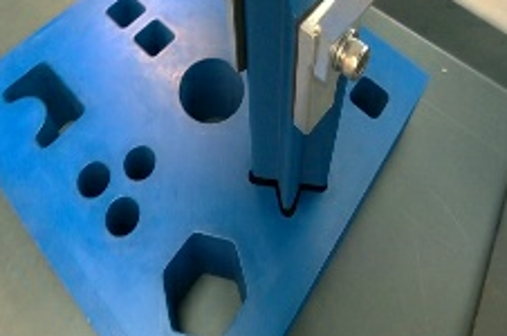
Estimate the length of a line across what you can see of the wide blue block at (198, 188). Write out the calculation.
Actual span: about 23.6 cm
Endpoints: (2, 60), (321, 268)
Apparent span = sqrt((321 - 2)^2 + (268 - 60)^2) = 381 px
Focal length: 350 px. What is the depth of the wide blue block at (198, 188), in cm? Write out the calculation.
Depth = focal length * actual span / apparent span = 350 * 23.6 / 381 = 21.7 cm
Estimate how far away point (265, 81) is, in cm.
14.9
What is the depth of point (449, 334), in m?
0.224
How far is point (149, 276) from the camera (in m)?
0.181
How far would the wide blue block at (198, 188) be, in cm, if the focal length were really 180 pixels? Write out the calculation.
Depth = focal length * actual span / apparent span = 180 * 23.6 / 381 = 11.1 cm
